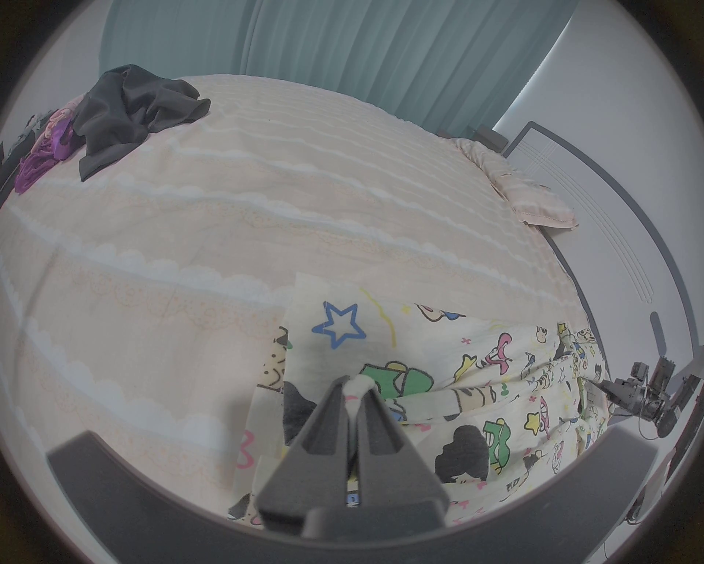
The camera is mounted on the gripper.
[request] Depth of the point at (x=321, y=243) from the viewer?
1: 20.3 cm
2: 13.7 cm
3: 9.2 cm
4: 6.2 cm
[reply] 2: 13.7 cm
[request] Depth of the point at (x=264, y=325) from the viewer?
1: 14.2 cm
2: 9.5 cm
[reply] 2: 9.5 cm
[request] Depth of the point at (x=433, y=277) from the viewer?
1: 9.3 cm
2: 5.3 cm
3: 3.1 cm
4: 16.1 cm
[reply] 4: 16.1 cm
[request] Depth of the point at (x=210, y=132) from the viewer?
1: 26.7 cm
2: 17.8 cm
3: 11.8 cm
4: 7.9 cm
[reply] 2: 17.8 cm
